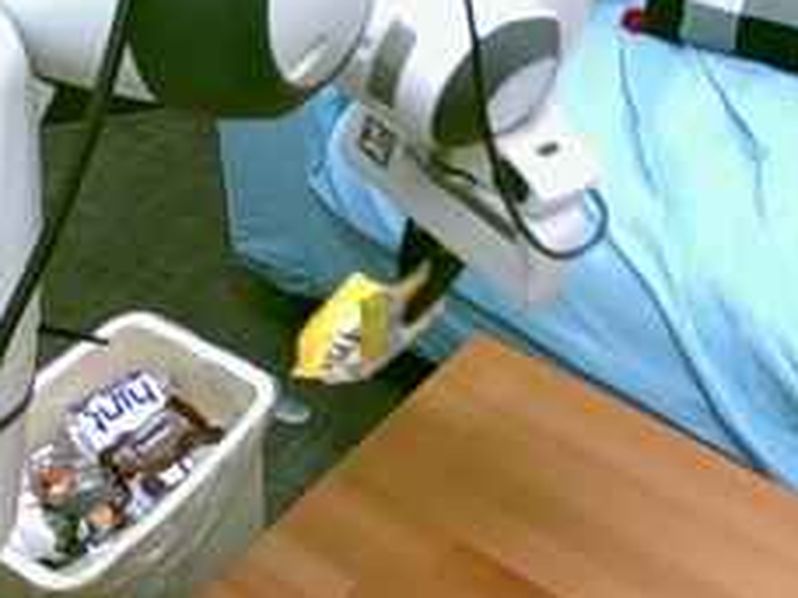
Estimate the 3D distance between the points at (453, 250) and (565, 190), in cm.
11.8
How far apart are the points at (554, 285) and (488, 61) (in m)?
0.214
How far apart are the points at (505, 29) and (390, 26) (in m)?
0.065
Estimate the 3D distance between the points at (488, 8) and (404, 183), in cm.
22.6
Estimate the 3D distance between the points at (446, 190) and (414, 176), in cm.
3.1
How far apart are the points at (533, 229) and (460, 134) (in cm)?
12.5
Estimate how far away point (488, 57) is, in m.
0.763
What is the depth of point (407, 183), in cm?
97.9
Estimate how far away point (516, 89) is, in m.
0.793
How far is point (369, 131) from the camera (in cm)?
98.9
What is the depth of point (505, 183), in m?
0.888
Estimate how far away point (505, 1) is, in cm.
77.5
